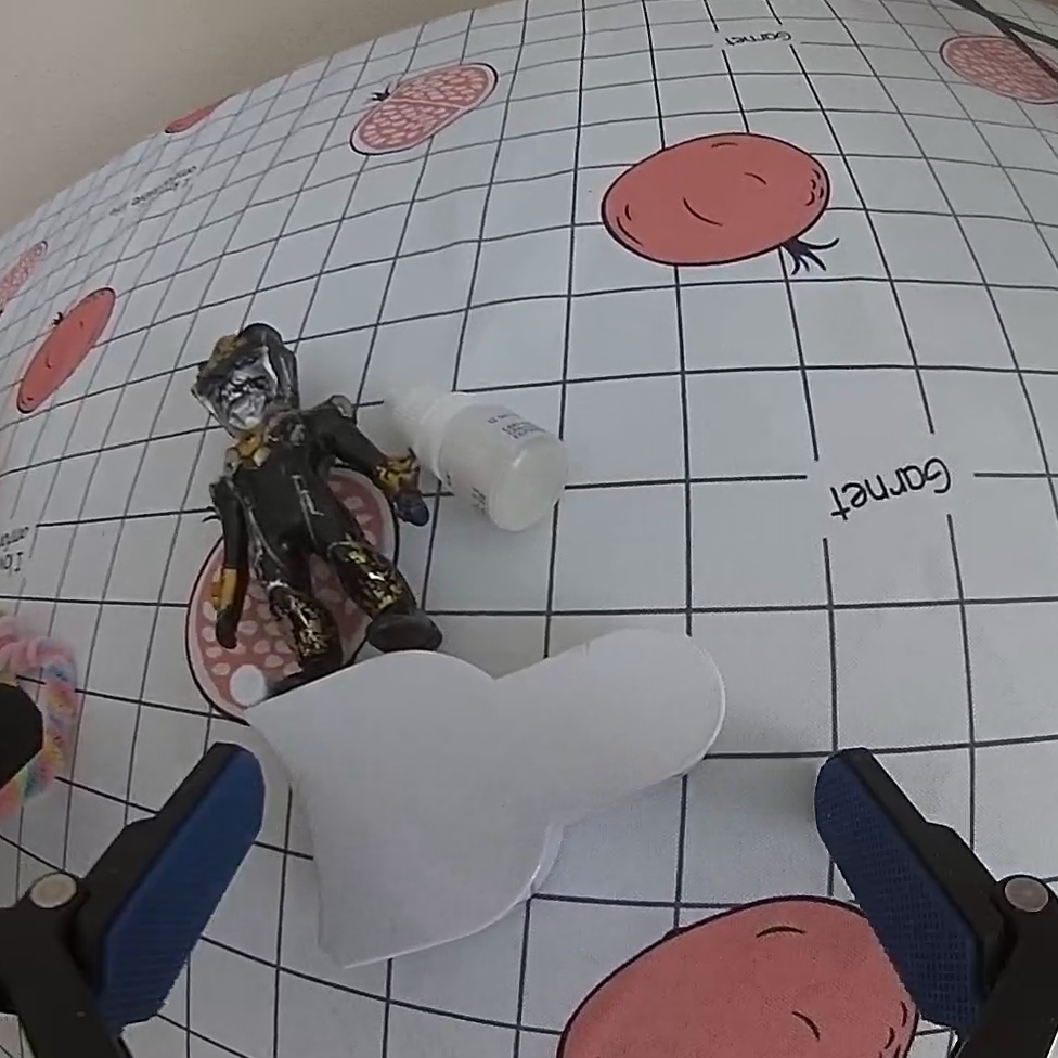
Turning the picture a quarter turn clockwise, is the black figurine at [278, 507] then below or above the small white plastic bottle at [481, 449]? Above
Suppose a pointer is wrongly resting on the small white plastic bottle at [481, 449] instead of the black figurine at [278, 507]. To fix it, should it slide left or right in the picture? Left
